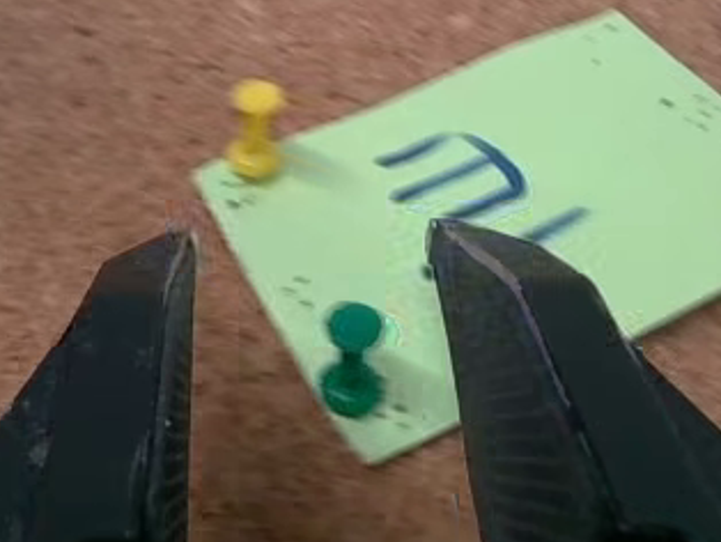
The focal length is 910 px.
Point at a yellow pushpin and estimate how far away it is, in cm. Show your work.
Position in the image: (251, 157)
Endpoints: (252, 180), (256, 81)
Size in pixels = √((256 - 252)² + (180 - 81)²) = 99 px
Actual size ≈ 1.5 cm
Distance from the camera = focal length · actual size / size in pixels = 910 · 1.5 / 99 = 13.8 cm
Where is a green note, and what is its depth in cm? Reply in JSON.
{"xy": [577, 141], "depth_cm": 13.5}
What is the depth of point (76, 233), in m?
0.130
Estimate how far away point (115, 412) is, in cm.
6.6
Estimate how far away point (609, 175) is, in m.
0.131
